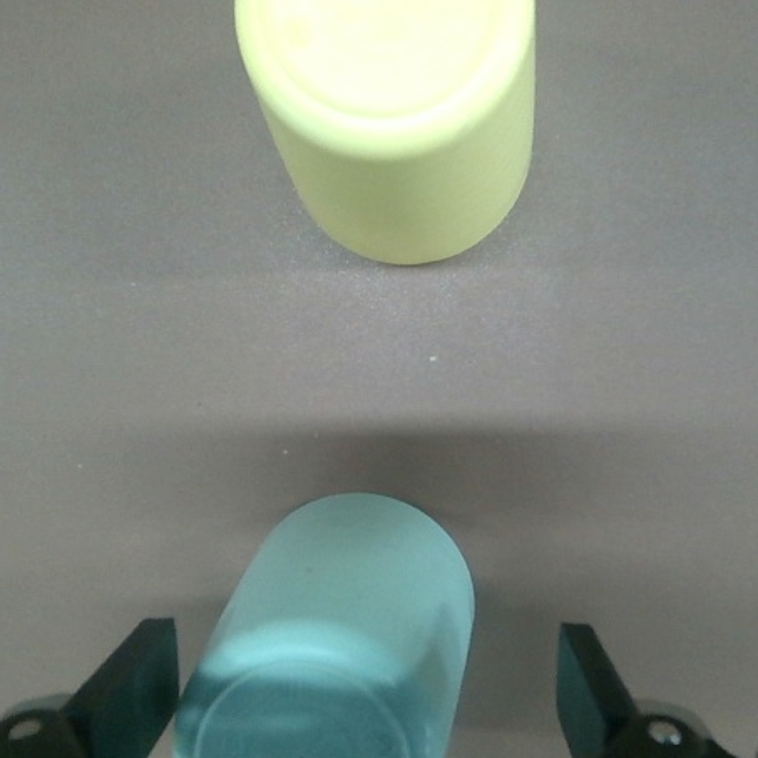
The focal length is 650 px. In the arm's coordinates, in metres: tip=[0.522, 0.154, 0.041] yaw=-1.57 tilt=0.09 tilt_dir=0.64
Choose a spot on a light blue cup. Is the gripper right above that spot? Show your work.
Light blue cup: pixel (322, 693)
Where the gripper would land: (374, 639)
Error right in the picture ≈ -0.005 m
Error up in the picture ≈ 0.007 m (as if seen from straight overhead; perspective puts the point's pixel below the landing spot)
Picture right, in the arm's axes = (cos(yaw), sin(yaw)) = (cos(-1.57), sin(-1.57)) = (0.001, -1.000)
Picture up, in the arm's axes = (-sin(yaw), cos(yaw)) = (1.000, 0.001)
Move = error right * picture right + error up * picture up = -0.005 * (0.001, -1.000) + 0.007 * (1.000, 0.001) = (0.007, 0.005) m
Target = tip + move = (0.522, 0.154) + (0.007, 0.005) = (0.529, 0.159) m
Distance to move = sqrt(0.007^2 + 0.005^2) = 0.009 m
Lined up (within 0.02 m)? 0.009 < 0.02, so yes
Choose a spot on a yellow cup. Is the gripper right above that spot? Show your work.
Yellow cup: pixel (397, 101)
Where the gripper would land: (374, 639)
Error right in the picture ≈ 0.011 m
Error up in the picture ≈ 0.118 m
Picture right, in the arm's axes = (cos(yaw), sin(yaw)) = (cos(-1.57), sin(-1.57)) = (0.001, -1.000)
Picture up, in the arm's axes = (-sin(yaw), cos(yaw)) = (1.000, 0.001)
Move = error right * picture right + error up * picture up = 0.011 * (0.001, -1.000) + 0.118 * (1.000, 0.001) = (0.118, -0.011) m
Target = tip + move = (0.522, 0.154) + (0.118, -0.011) = (0.640, 0.143) m
Distance to move = sqrt(0.118^2 + (-0.011)^2) = 0.119 m
Lined up (within 0.02 m)? 0.119 >= 0.02, so no
